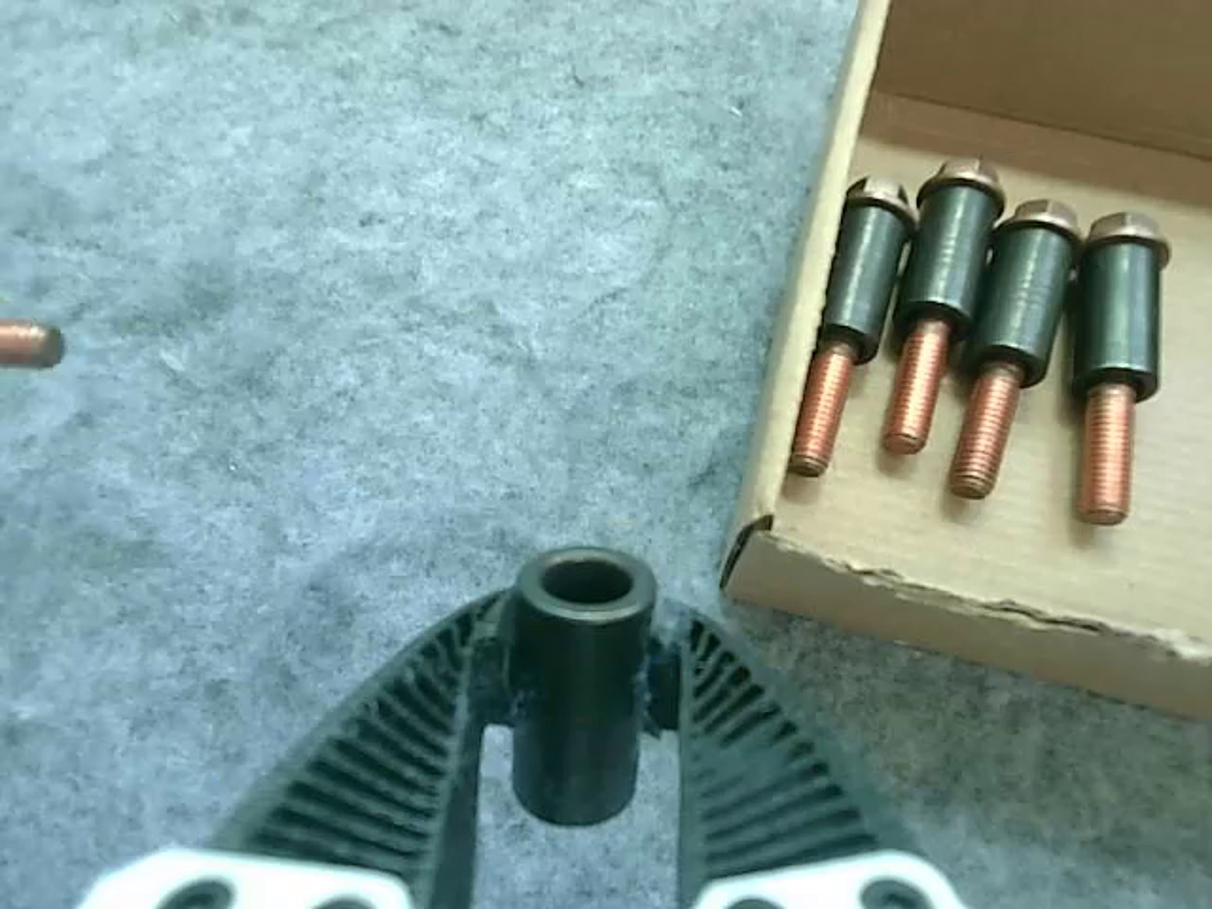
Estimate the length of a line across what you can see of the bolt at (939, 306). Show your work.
Real span ≈ 1.6 cm
Edge pixels: (901, 296), (972, 315)
Span in pixels = sqrt((972 - 901)^2 + (315 - 296)^2) = 73 px
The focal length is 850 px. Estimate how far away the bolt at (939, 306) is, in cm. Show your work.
Distance from the camera = focal length * real span / span in pixels = 850 * 1.6 / 73 = 18.6 cm
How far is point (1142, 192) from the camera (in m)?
0.224
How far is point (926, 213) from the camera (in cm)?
20.5
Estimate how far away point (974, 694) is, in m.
0.176
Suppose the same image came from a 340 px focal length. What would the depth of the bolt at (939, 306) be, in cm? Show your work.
Distance from the camera = focal length * real span / span in pixels = 340 * 1.6 / 73 = 7.5 cm
